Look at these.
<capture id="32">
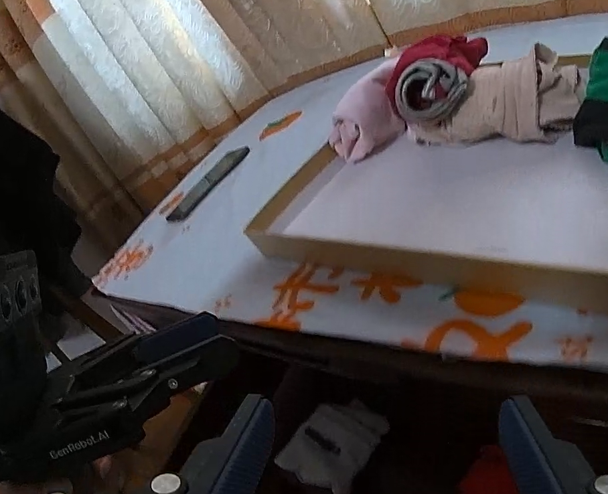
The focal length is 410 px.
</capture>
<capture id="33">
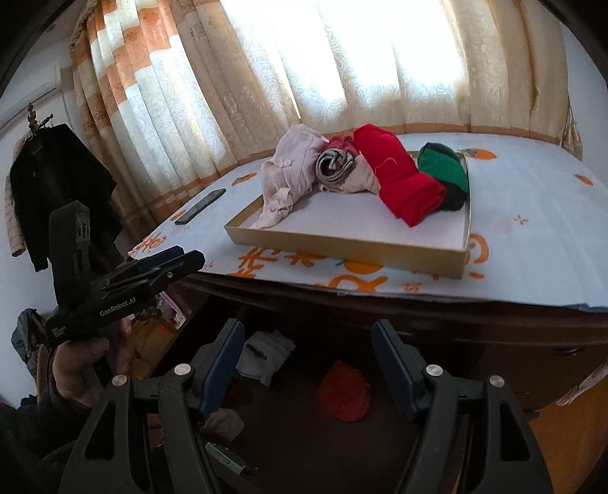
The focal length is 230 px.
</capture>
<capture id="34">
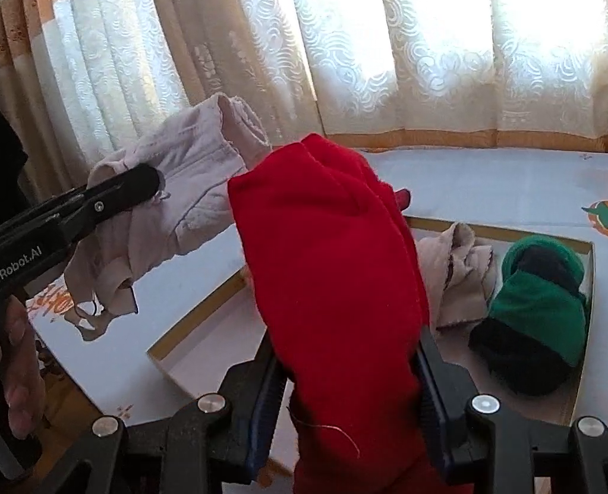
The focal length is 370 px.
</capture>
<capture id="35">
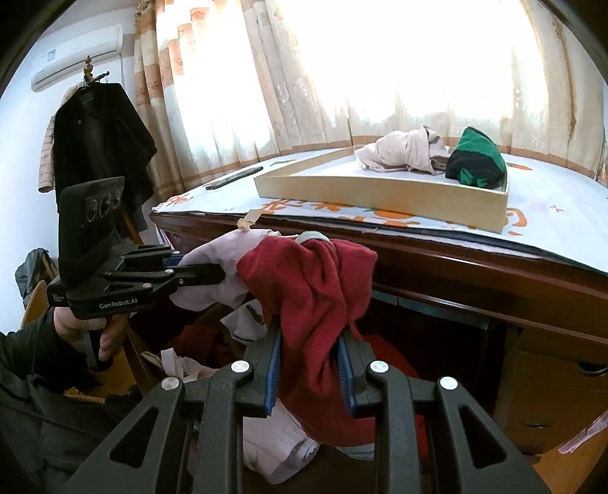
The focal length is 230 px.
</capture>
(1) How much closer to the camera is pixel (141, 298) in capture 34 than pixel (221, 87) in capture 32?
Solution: 0.500 m
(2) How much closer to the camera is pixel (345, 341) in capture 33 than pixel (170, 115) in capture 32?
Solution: 0.700 m
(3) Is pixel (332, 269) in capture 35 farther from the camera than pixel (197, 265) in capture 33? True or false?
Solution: False
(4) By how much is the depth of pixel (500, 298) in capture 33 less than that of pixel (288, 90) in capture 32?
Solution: 0.749 m
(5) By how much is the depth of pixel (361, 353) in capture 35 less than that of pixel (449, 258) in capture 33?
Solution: 0.070 m
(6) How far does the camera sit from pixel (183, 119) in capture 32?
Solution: 1.027 m
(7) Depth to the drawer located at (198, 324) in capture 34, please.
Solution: 0.328 m
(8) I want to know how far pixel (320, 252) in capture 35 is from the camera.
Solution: 0.100 m
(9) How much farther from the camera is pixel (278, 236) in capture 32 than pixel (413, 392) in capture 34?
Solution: 0.211 m
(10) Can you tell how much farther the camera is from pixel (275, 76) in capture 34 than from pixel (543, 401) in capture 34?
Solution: 0.445 m
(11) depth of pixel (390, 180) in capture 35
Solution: 0.170 m
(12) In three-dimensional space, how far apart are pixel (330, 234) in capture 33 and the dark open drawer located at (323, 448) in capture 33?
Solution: 0.259 m
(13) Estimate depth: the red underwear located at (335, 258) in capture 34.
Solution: 0.095 m
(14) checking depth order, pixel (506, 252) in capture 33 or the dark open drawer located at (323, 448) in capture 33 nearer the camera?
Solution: Pixel (506, 252) in capture 33
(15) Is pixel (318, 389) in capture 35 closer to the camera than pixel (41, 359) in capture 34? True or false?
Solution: True
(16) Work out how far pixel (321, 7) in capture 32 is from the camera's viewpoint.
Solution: 0.656 m
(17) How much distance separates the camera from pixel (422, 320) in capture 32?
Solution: 0.200 m
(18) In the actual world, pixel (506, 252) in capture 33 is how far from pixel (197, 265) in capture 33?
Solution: 0.284 m
